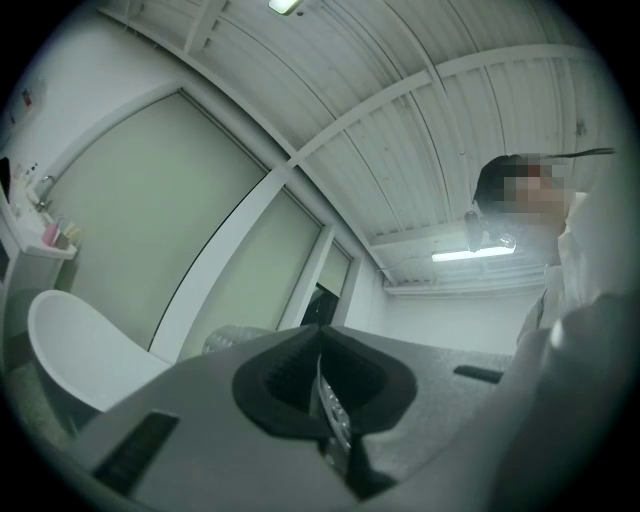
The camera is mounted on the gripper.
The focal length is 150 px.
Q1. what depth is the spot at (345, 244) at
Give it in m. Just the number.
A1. 2.329

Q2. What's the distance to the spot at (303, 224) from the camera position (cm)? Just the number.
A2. 191.4

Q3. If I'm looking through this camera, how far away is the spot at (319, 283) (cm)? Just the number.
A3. 201.7

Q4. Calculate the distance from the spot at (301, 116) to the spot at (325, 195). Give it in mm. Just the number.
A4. 933

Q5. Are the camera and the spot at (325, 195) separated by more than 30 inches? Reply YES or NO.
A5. YES

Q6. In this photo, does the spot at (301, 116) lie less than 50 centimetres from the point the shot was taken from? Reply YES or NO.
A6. NO

